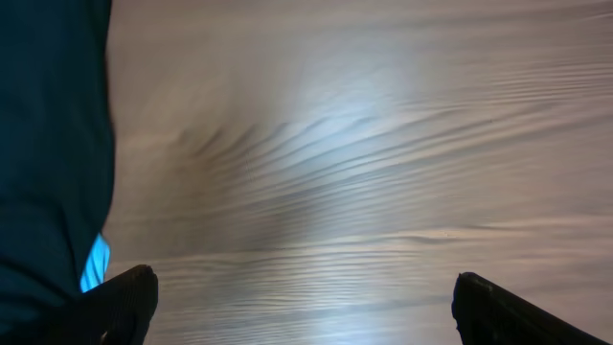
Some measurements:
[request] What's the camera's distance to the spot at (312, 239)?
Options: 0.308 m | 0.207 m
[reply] 0.308 m
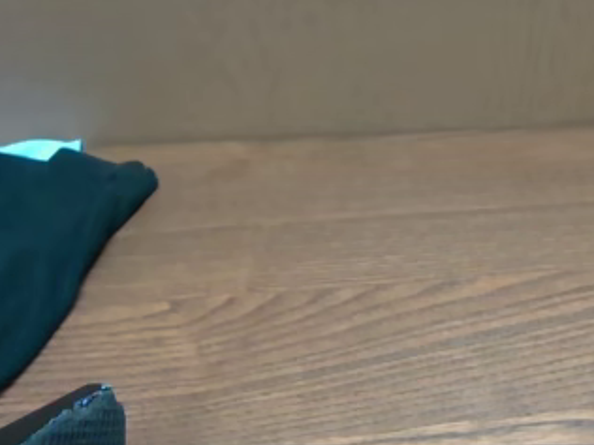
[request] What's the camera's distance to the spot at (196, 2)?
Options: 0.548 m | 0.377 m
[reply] 0.548 m
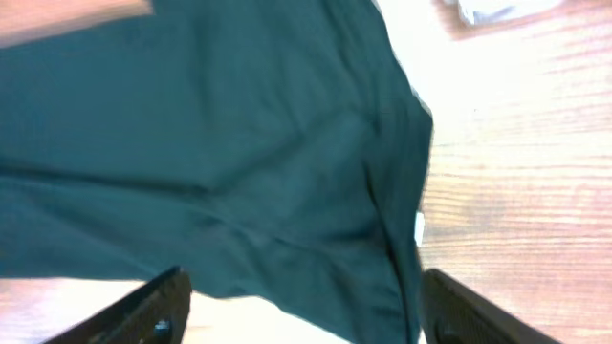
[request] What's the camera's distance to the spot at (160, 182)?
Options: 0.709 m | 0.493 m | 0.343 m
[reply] 0.343 m
